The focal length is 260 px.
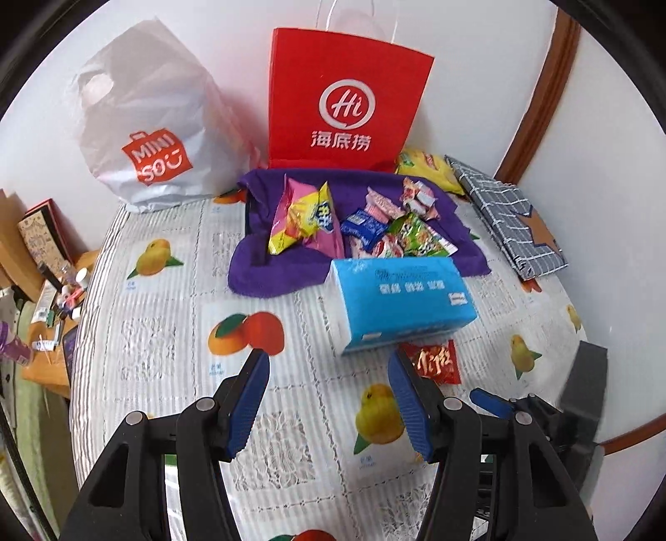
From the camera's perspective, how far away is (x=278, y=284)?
10.77 inches

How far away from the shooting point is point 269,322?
27.1 cm

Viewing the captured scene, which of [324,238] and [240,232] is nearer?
[324,238]

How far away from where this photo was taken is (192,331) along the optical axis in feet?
0.818

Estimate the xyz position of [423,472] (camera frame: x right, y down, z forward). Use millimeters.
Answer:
(97, 186, 197)

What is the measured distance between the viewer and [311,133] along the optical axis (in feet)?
1.123

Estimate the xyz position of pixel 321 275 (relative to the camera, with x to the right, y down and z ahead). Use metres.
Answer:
(-0.007, -0.016, 0.288)

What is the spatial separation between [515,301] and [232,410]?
1.448ft

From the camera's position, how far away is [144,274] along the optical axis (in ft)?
0.901

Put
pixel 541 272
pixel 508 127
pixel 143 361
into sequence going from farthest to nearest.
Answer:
pixel 508 127 → pixel 541 272 → pixel 143 361

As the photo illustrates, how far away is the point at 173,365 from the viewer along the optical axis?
224 millimetres

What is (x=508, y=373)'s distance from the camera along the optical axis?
27.4 centimetres

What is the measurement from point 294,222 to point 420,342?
0.675ft

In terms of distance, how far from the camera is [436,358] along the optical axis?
0.250 meters

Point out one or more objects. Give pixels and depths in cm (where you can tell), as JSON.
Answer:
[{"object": "white Miniso plastic bag", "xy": [141, 137], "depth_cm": 22.1}, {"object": "purple cloth", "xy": [266, 274], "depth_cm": 26.5}, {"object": "red paper bag", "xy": [345, 104], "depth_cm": 30.5}, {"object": "blue tissue pack", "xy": [404, 299], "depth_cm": 24.1}, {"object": "yellow chip bag", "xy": [424, 167], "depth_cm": 45.8}, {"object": "cluttered shelf", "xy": [45, 282]}]

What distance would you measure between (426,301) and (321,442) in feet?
0.563

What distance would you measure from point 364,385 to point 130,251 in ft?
1.190

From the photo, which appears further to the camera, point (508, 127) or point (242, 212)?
point (508, 127)
